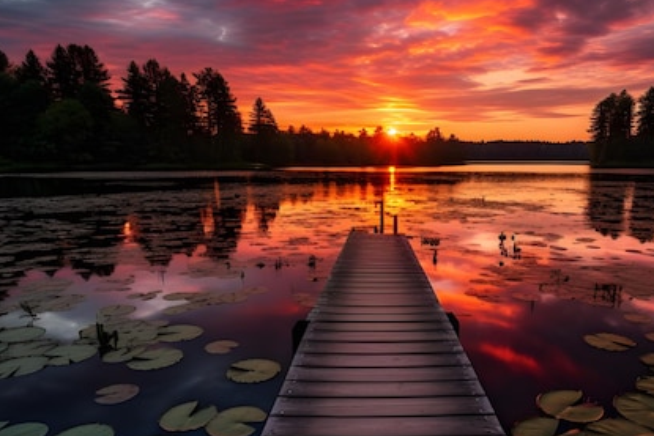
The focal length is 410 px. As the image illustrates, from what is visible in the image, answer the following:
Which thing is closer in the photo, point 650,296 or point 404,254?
point 650,296

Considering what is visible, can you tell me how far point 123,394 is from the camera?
5.43 m

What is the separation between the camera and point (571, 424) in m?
4.17

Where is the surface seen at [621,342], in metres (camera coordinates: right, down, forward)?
(4.58, 1.95, 5.79)

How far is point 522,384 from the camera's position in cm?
517

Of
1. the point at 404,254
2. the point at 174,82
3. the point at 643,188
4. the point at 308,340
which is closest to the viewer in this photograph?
the point at 308,340

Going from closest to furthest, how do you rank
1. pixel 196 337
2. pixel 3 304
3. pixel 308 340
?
pixel 308 340
pixel 196 337
pixel 3 304

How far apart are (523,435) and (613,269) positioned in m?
7.91

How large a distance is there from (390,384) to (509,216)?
1822cm

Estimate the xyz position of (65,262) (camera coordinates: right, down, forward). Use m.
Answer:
(-7.03, 1.23, 12.55)

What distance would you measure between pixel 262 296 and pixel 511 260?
6.99 m

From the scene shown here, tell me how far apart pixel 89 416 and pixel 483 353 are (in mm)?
5184

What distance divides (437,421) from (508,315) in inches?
177

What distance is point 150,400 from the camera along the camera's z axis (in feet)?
17.6

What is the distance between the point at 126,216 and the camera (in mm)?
21366

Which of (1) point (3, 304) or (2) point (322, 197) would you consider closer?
(1) point (3, 304)

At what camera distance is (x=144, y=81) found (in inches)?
3358

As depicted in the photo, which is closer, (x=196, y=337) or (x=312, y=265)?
(x=196, y=337)

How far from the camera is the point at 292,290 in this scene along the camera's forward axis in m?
9.62

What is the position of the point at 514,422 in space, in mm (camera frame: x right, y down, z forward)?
(2124, 2319, 4381)

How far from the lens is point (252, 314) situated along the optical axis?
823 cm

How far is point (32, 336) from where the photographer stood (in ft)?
24.2

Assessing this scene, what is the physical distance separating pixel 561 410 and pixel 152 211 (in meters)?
22.1
